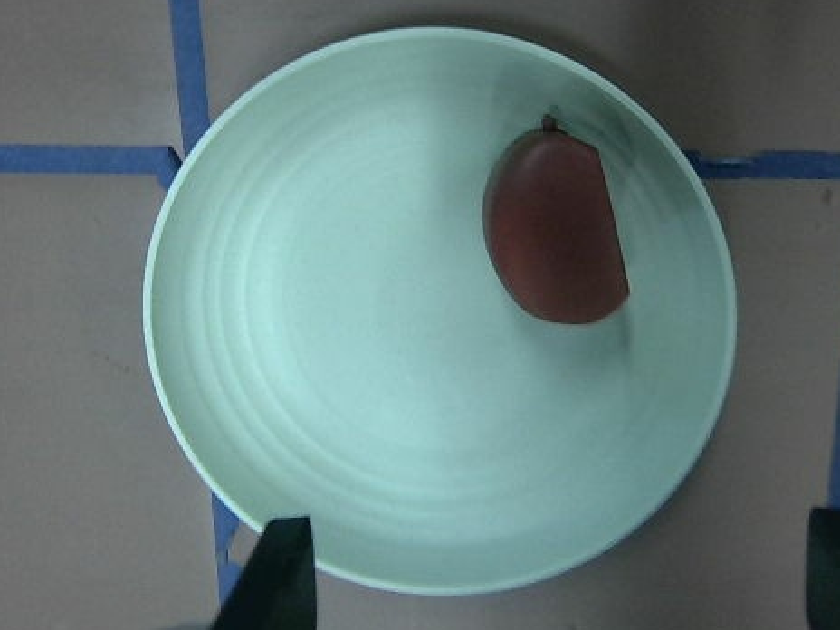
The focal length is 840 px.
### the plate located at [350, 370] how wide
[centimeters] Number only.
19.6

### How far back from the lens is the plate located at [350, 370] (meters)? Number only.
0.309

